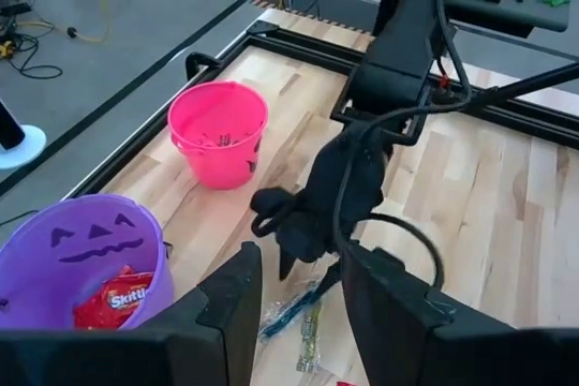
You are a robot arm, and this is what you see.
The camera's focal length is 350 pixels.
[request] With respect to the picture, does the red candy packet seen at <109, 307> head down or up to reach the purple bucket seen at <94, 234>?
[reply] up
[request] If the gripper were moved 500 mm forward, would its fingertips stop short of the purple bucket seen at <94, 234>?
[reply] No.
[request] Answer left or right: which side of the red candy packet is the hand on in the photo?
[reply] right
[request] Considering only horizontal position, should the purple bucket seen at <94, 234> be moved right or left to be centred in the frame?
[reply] right
